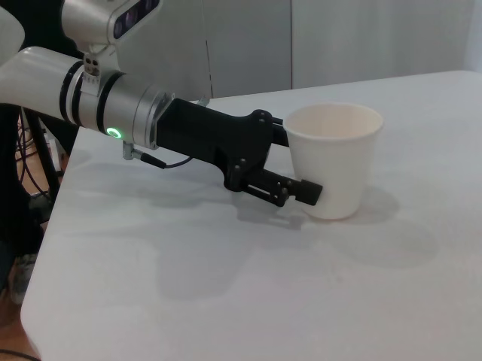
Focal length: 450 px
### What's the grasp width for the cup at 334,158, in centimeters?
approx. 6.4 cm

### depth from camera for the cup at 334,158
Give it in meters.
approx. 0.350 m

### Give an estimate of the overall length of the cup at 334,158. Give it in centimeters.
approx. 10.1 cm

